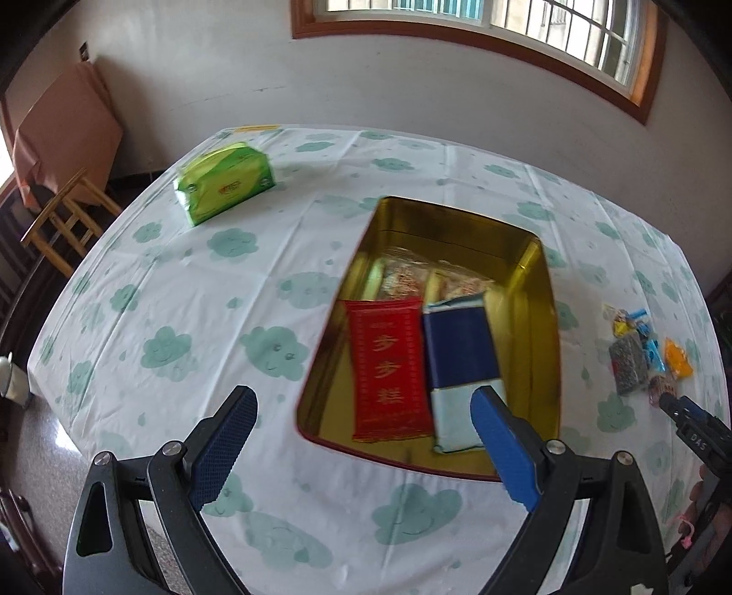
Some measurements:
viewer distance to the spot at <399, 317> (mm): 210
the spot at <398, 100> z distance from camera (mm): 905
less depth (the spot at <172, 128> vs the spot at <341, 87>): spot at <341, 87>
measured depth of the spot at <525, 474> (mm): 63
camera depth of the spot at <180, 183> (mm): 294
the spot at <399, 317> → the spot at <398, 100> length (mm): 1111
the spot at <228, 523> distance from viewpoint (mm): 148
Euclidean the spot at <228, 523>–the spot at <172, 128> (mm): 1949
